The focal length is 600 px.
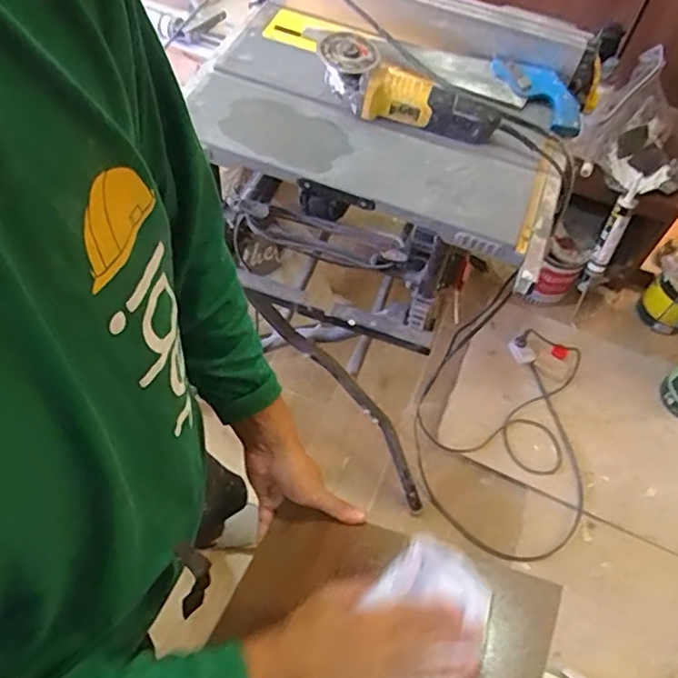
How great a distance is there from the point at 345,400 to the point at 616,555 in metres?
0.766

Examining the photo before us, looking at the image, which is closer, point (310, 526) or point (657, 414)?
point (310, 526)

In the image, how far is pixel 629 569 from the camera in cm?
143.6

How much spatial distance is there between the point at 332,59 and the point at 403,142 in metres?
0.159

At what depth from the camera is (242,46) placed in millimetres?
985

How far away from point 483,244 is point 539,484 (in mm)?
903

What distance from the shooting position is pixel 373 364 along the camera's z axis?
172.4 cm

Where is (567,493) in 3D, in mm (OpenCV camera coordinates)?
(581, 392, 1533)

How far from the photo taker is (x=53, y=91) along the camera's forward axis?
9.95 inches

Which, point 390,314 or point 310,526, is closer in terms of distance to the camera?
point 310,526

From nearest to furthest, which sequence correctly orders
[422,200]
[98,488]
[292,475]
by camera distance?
1. [98,488]
2. [292,475]
3. [422,200]

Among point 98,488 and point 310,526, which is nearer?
point 98,488

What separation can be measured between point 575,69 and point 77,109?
0.902m

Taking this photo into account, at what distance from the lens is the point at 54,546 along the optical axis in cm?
33.5

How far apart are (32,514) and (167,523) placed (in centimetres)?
18.9

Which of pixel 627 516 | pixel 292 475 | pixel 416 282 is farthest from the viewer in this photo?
pixel 627 516

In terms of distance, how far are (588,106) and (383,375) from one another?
889mm

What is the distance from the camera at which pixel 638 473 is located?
1.567 meters

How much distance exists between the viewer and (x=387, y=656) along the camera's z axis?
0.535 meters

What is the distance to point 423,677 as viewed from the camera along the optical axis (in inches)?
20.55

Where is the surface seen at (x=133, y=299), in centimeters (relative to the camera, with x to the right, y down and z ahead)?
(-11.8, -2.3, 34.5)

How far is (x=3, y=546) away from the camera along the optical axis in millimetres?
290

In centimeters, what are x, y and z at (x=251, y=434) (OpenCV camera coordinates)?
(-9.3, 10.1, 63.7)
